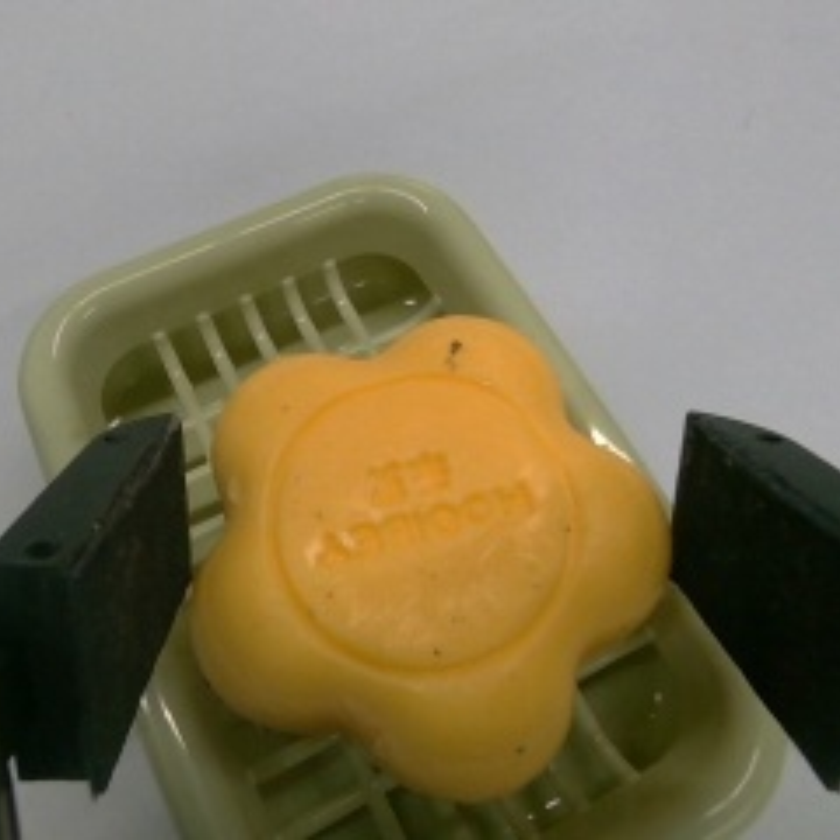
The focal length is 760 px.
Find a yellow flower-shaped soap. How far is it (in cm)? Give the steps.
Location: (439, 558)
Opposite edges: (346, 728), (515, 332)
Size in pixels = √((515 − 346)² + (728 − 332)²) = 431 px
True size ≈ 5.1 cm
Depth = focal length × true size / size in pixels = 760 × 5.1 / 431 = 9.0 cm
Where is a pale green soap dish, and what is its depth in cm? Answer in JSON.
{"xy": [362, 257], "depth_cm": 14.7}
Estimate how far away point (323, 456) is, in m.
0.083
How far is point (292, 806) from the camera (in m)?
0.114
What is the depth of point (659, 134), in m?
0.186
